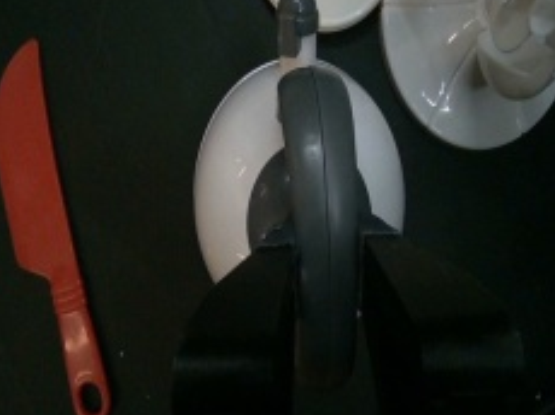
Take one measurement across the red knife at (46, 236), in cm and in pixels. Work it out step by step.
Actual size ≈ 3.5 cm
Edges: (15, 243), (69, 232)
Apparent size = √((69 − 15)² + (243 − 232)²) = 55 px
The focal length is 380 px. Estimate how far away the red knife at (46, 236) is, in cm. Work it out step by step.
Distance = focal length × actual size ÷ apparent size = 380 × 3.5 ÷ 55 = 24.2 cm
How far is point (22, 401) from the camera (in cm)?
23.7
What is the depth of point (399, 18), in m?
0.22
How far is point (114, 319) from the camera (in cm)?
23.4
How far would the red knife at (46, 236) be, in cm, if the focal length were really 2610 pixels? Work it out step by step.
Distance = focal length × actual size ÷ apparent size = 2610 × 3.5 ÷ 55 = 166.1 cm
